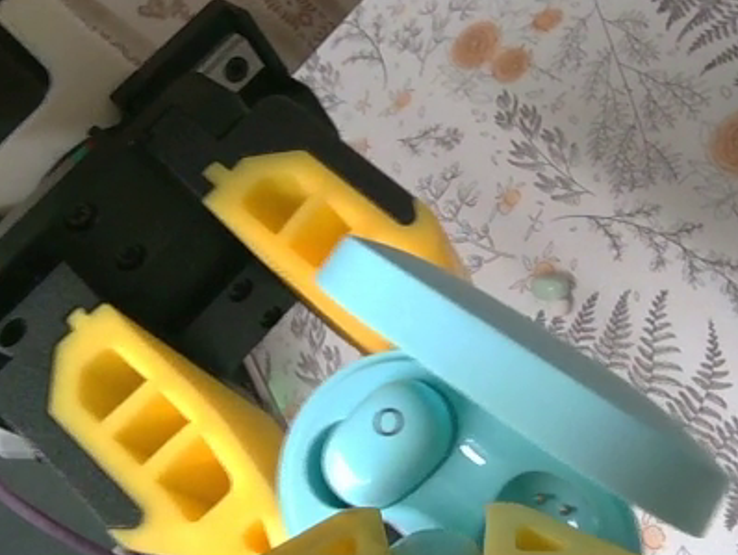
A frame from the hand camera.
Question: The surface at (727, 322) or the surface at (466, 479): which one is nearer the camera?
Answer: surface at (466, 479)

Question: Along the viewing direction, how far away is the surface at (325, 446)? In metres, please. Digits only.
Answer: 0.118

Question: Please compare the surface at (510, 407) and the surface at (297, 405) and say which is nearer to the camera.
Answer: surface at (510, 407)

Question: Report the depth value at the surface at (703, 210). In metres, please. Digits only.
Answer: 0.372

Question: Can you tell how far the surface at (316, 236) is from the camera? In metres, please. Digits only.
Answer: 0.132

